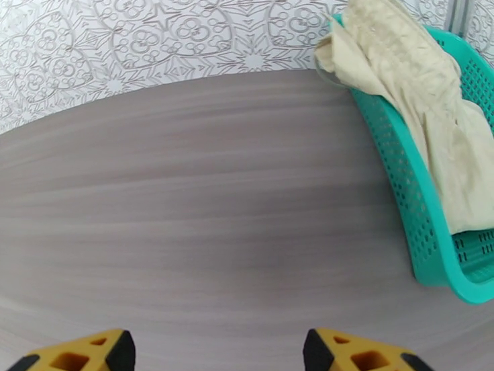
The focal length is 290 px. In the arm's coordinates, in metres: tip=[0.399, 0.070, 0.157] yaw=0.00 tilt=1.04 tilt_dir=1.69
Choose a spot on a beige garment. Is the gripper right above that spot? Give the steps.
Beige garment: at (384, 55)
Where the gripper would land: (262, 353)
Gap right in the picture ~ 0.128 m
Gap up in the picture ~ 0.188 m
Picture right, in the arm's axes = (cos(yaw), sin(yaw)) = (cos(0.00), sin(0.00)) = (1.000, 0.000)
Picture up, in the arm's axes = (-sin(yaw), cos(yaw)) = (0.000, 1.000)
Move = gap right * picture right + gap up * picture up = 0.128 * (1.000, 0.000) + 0.188 * (0.000, 1.000) = (0.128, 0.188) m
Goal = tip + move = (0.399, 0.070) + (0.128, 0.188) = (0.527, 0.258) m
Distance to move = sqrt(0.128**2 + 0.188**2) = 0.227 m
Lined up (within 0.02 m)? 0.227 >= 0.02, so no
